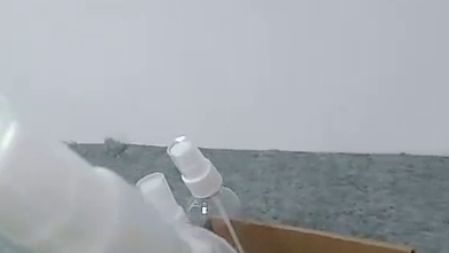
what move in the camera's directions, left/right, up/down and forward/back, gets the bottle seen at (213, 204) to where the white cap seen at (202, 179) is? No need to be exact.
Left: 8 mm; up: 18 mm; back: 19 mm.
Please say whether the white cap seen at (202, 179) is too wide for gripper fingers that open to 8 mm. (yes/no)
Yes.
